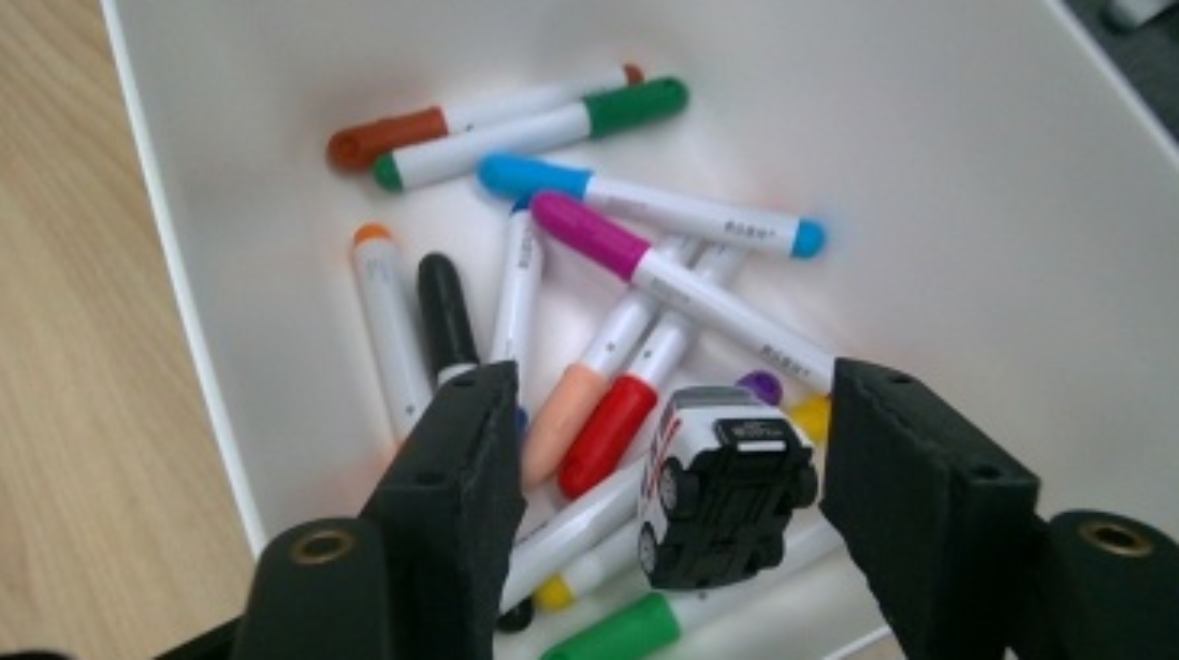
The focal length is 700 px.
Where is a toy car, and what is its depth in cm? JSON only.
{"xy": [726, 481], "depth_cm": 18.8}
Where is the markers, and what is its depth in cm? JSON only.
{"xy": [661, 275], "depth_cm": 24.8}
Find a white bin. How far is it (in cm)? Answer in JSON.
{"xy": [971, 188], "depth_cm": 19.4}
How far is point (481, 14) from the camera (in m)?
0.27
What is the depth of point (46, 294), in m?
0.26
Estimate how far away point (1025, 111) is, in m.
0.17
